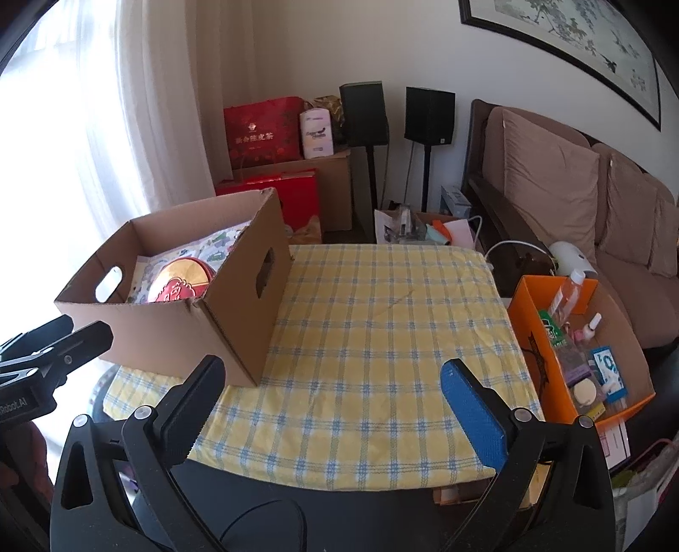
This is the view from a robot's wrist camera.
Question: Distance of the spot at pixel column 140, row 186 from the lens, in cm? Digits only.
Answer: 38.8

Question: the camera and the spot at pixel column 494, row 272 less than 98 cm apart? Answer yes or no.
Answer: yes

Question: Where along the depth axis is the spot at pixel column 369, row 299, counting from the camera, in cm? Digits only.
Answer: 38.7

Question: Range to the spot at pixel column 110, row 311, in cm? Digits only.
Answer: 20.5

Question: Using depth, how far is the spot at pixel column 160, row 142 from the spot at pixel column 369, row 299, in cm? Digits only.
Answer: 55.9

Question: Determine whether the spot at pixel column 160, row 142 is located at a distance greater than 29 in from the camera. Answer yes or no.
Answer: no

